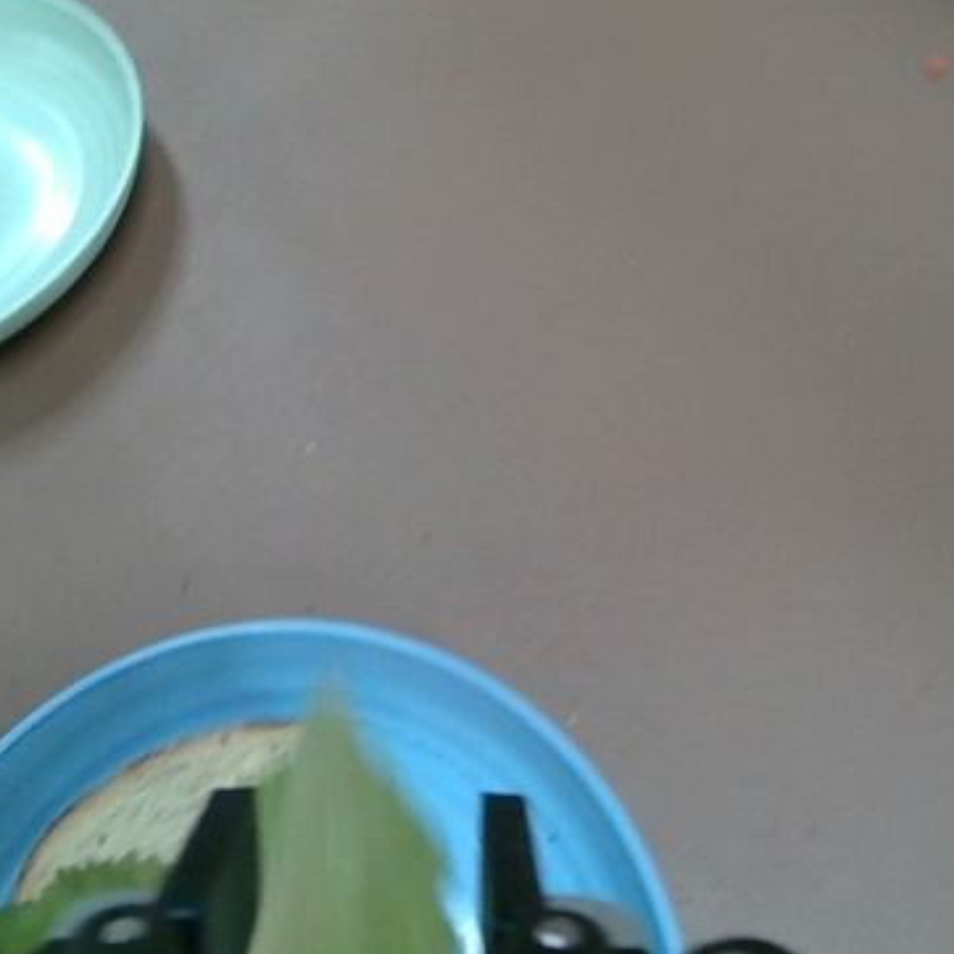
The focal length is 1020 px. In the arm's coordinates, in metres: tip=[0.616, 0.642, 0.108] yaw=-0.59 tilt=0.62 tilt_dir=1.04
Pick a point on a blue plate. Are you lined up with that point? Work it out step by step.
Blue plate: pixel (459, 736)
Where the gripper would land if lowered straight down: (400, 899)
Offset right in the image ≈ 0.013 m
Offset up in the image ≈ 0.044 m
Image right, in the arm's axes = (cos(yaw), sin(yaw)) = (cos(-0.59), sin(-0.59)) = (0.831, -0.556)
Image up, in the arm's axes = (-sin(yaw), cos(yaw)) = (0.556, 0.831)
Move = offset right · image right + offset up · image up = 0.013 · (0.831, -0.556) + 0.044 · (0.556, 0.831) = (0.035, 0.029) m
Goal = tip + move = (0.616, 0.642) + (0.035, 0.029) = (0.651, 0.671) m
Length of the move = √(0.035² + 0.029²) = 0.045 m
Lined up (within 0.02 m)? 0.045 ≥ 0.02, so no
